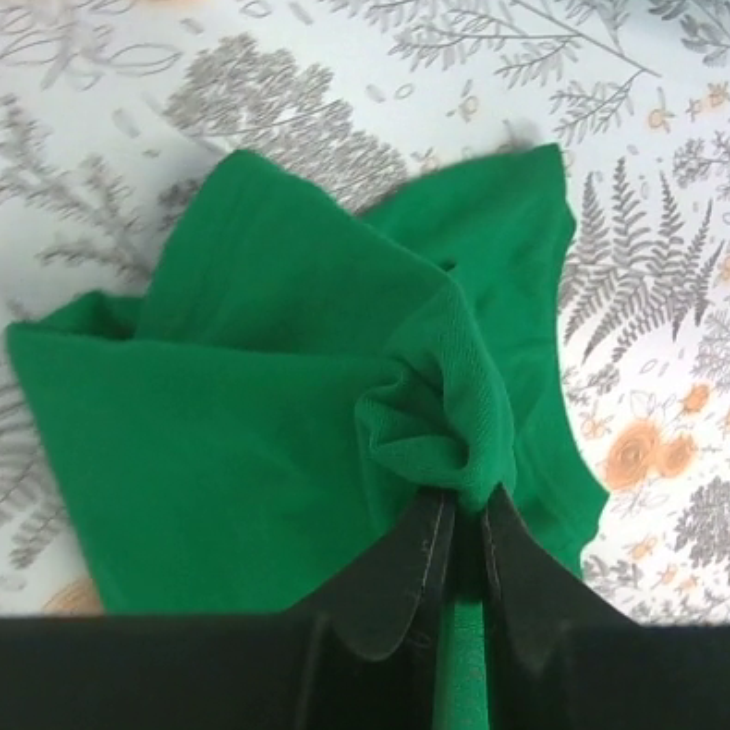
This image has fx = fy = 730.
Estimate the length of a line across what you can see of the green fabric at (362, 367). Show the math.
True size ≈ 22.0 cm
Endpoints: (32, 407), (555, 345)
Size in the image = √((555 − 32)² + (407 − 345)²) = 527 px
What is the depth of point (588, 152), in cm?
33.0
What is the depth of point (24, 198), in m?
0.22
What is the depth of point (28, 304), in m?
0.23
